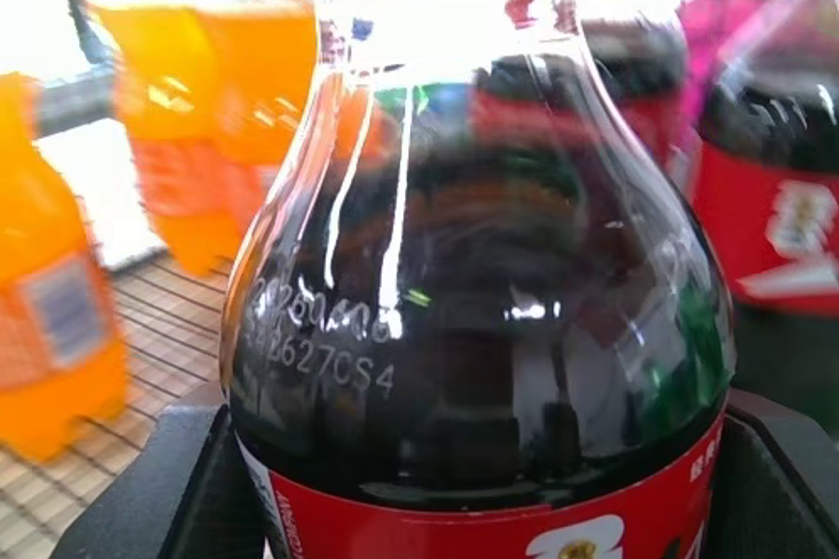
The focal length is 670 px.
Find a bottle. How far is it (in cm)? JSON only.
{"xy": [547, 507], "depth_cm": 5.8}
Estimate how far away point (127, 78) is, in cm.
27.1
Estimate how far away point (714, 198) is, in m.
0.154
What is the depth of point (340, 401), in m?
0.060
